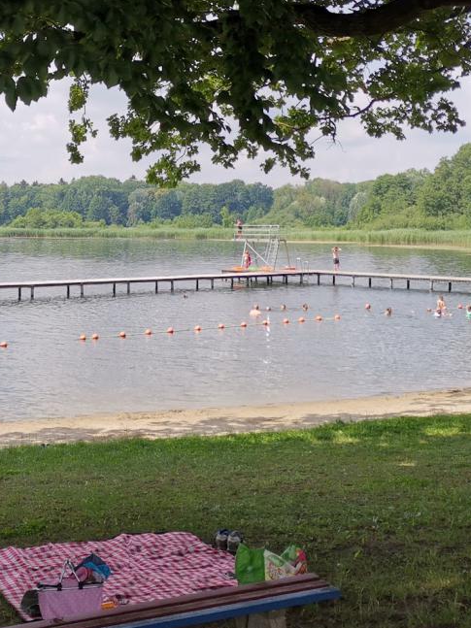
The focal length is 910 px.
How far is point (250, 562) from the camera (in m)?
4.379
